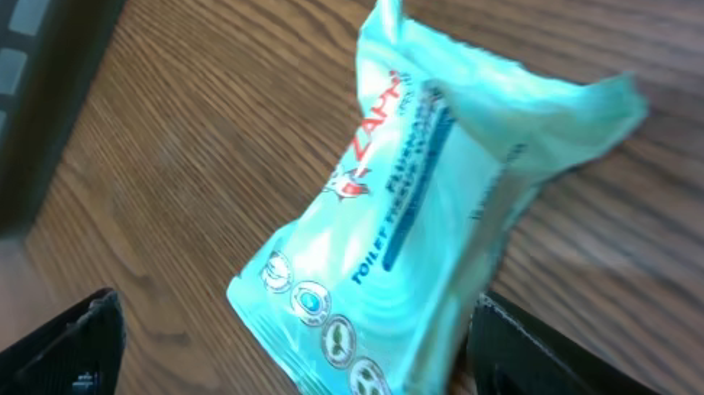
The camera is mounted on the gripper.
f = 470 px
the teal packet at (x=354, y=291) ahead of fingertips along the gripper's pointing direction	0.032 metres
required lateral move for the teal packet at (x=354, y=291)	Right
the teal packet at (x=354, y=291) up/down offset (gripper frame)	0.023 metres down
